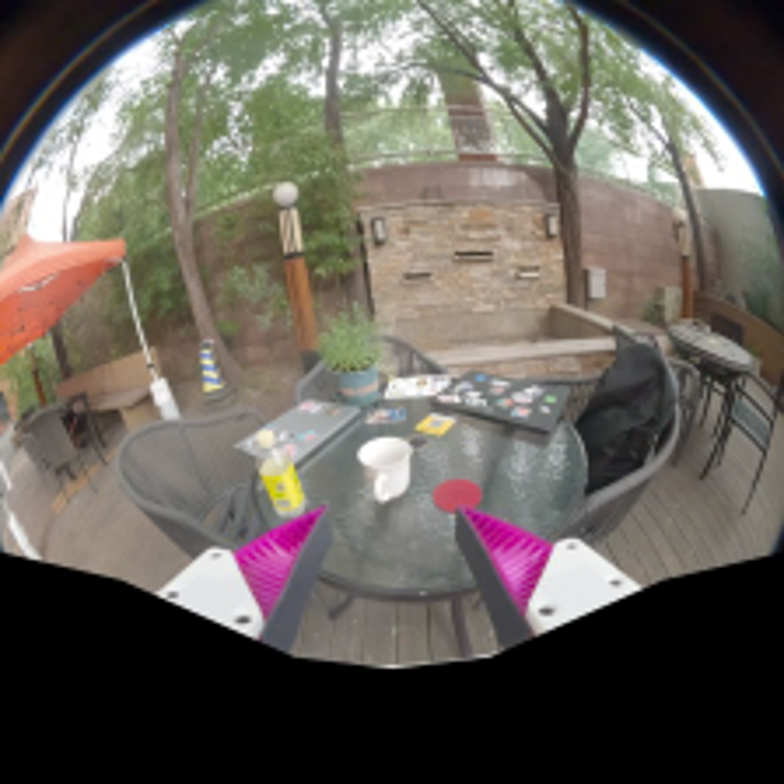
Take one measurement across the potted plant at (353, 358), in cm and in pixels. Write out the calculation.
Physical span ≈ 16.8 cm
Opposite edges: (332, 369), (379, 347)
Apparent span = √((379 - 332)² + (369 - 347)²) = 52 px
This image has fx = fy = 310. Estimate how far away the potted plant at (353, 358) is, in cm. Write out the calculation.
Distance from the camera = focal length · physical span / apparent span = 310 · 16.8 / 52 = 100.2 cm
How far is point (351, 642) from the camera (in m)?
1.108
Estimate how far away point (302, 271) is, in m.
2.637
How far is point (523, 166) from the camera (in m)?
2.863
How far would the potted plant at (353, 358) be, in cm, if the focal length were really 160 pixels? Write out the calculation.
Distance from the camera = focal length · physical span / apparent span = 160 · 16.8 / 52 = 51.7 cm
